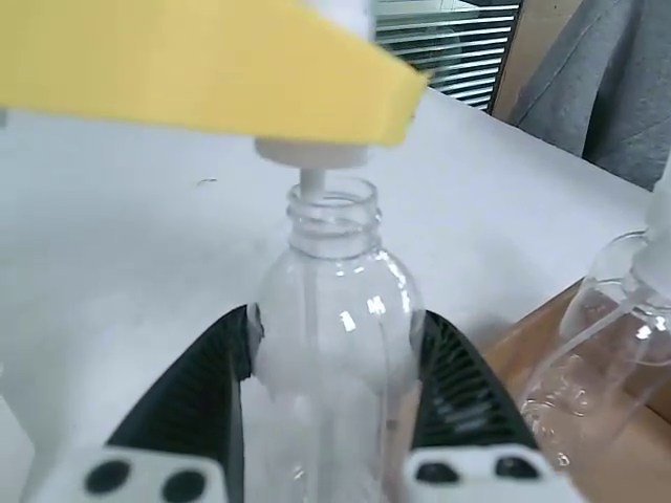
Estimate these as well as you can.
Query: how much deeper in the frame is the surface at (58, 240) than the surface at (66, 438)
Tell me briefly.
Result: Around 9.5 centimetres deeper.
Query: The surface at (55, 387) or the surface at (242, 275), farther from camera? Tell me briefly.
Result: the surface at (242, 275)
Query: the surface at (531, 171) vs the surface at (208, 271), which is further away
Answer in a sentence.
Result: I think the surface at (531, 171).
Query: How far is the surface at (439, 243) from where the picture was taken? Tell me briefly.
Result: Depth: 34.9 centimetres.
